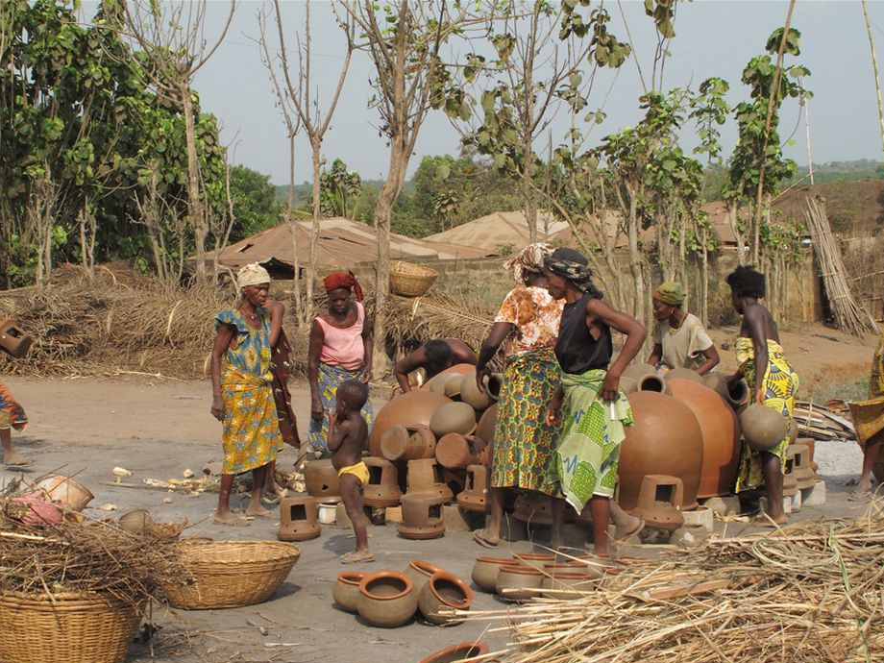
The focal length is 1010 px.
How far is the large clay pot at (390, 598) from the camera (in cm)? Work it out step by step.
Opposite edges: (357, 598), (417, 598)
Physical size ≈ 27.3 cm
Size in pixels = 417 - 357 = 60 px
Distance = focal length × physical size / size in pixels = 1010 × 27.3 / 60 = 459.6 cm
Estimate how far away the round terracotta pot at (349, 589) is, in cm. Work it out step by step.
Opposite edges: (355, 570), (345, 612)
Physical size ≈ 20.0 cm
Size in pixels = √((355 - 345)² + (612 - 570)²) = 43 px
Distance = focal length × physical size / size in pixels = 1010 × 20.0 / 43 = 469.8 cm
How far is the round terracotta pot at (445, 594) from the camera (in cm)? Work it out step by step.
Opposite edges: (417, 598), (473, 598)
Physical size ≈ 25.0 cm
Size in pixels = 473 - 417 = 56 px
Distance = focal length × physical size / size in pixels = 1010 × 25.0 / 56 = 450.9 cm
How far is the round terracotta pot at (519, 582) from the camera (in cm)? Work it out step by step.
Opposite edges: (495, 582), (542, 582)
Physical size ≈ 21.6 cm
Size in pixels = 542 - 495 = 47 px
Distance = focal length × physical size / size in pixels = 1010 × 21.6 / 47 = 464.2 cm
